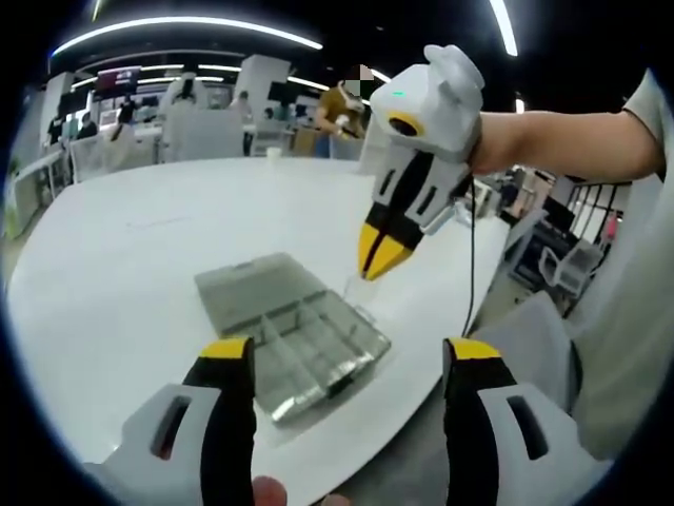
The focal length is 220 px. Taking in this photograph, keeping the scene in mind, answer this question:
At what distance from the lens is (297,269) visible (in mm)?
345

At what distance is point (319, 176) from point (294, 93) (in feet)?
10.009

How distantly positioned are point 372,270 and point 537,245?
3.103m

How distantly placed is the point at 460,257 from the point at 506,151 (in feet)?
1.682

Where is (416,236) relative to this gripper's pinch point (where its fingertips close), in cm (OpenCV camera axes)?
(5.9, -5.8, 5.2)

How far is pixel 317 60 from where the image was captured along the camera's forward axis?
387.1cm

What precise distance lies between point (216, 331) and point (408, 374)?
0.245m

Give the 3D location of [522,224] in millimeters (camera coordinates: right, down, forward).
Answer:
(1035, -127, 1011)

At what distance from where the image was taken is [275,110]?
10.099 feet

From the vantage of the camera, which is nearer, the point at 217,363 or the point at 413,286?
the point at 217,363

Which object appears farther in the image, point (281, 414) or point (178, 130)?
point (178, 130)

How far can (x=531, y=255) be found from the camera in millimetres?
2196

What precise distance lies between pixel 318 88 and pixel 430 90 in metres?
5.531

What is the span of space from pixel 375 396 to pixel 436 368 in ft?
0.357

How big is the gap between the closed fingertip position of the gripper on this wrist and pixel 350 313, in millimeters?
154

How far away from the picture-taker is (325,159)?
1.386 meters

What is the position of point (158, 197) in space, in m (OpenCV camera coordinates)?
(-0.550, -0.140, 0.472)

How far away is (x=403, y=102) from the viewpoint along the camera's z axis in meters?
0.117

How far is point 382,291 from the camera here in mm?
399

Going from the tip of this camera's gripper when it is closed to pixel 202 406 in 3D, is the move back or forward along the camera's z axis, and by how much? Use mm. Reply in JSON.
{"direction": "back", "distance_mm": 81}

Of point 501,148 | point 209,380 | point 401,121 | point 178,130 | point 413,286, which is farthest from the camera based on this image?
point 178,130

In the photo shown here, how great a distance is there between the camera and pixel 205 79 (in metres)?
3.213

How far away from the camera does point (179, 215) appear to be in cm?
42.9

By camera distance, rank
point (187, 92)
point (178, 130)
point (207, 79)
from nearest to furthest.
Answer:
point (178, 130), point (187, 92), point (207, 79)

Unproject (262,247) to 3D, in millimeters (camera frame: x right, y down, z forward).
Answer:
(-165, 3, 421)

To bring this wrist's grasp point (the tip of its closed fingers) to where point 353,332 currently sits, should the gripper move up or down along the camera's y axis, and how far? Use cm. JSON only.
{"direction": "down", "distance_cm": 5.1}

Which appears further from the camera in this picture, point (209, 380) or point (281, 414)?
point (281, 414)
